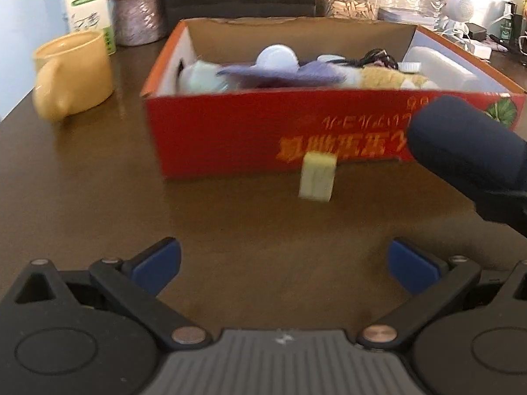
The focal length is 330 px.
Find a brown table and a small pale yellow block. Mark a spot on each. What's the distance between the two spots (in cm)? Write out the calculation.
Brown table: pixel (69, 218), depth ≈ 19.9 cm
Small pale yellow block: pixel (318, 176), depth ≈ 21.7 cm
Difference in the image plane ≈ 18.3 cm
Depth difference = 21.7 - 19.9 = 1.8 cm
Straight-line distance = sqrt(difference in the image plane^2 + depth difference^2) = sqrt(18.3^2 + 1.8^2) = 18.4 cm
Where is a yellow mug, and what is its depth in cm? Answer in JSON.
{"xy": [69, 79], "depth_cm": 29.1}
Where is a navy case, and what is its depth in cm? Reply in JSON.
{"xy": [483, 150], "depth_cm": 14.6}
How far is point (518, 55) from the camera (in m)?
0.646
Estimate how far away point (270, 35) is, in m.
0.400
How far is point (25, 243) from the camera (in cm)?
17.4
